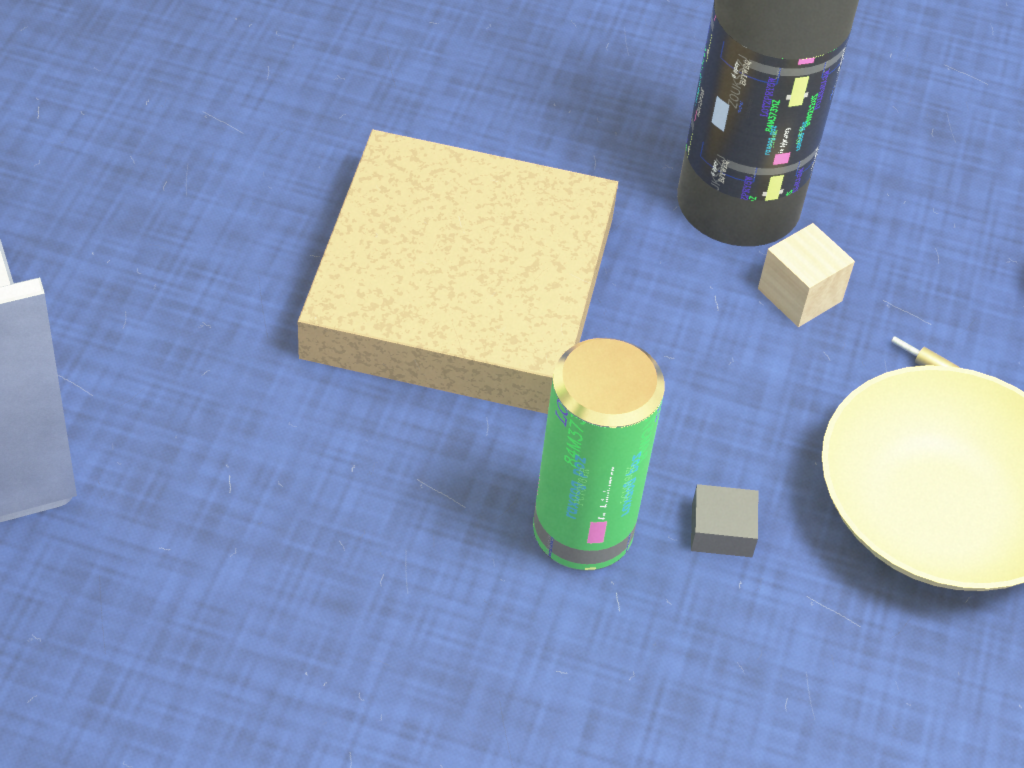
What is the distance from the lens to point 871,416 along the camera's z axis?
105.3 centimetres

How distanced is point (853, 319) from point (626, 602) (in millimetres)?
240

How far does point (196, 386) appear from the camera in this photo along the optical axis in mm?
1061

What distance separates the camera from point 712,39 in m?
1.061

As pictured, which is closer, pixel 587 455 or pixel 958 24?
pixel 587 455

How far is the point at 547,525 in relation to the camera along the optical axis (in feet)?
3.234

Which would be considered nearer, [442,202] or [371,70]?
[442,202]

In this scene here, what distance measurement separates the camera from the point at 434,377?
106.2 centimetres

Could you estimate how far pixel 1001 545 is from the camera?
1027 mm

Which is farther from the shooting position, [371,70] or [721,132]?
[371,70]

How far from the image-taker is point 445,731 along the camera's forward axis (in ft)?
3.096

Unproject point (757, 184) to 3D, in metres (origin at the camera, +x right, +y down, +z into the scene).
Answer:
(0.140, -0.114, 1.108)

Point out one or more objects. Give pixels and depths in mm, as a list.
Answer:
- bowl (933, 475): 1052 mm
- block (724, 521): 1008 mm

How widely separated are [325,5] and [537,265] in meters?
0.281

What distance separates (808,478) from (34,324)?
17.00 inches

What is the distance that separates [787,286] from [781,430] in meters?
0.089

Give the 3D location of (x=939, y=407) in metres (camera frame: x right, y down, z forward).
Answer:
(0.235, 0.013, 1.063)

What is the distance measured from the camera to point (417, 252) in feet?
3.561
